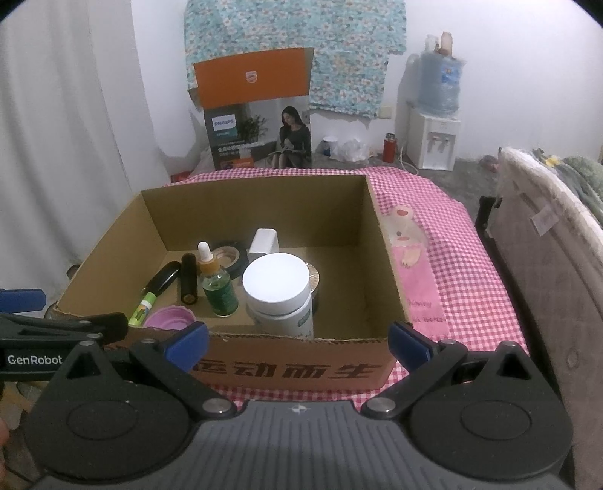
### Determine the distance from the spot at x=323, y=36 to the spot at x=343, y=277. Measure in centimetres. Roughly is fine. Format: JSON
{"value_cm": 155}

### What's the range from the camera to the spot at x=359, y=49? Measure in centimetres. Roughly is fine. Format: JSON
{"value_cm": 127}

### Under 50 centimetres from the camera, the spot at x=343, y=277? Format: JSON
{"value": true}

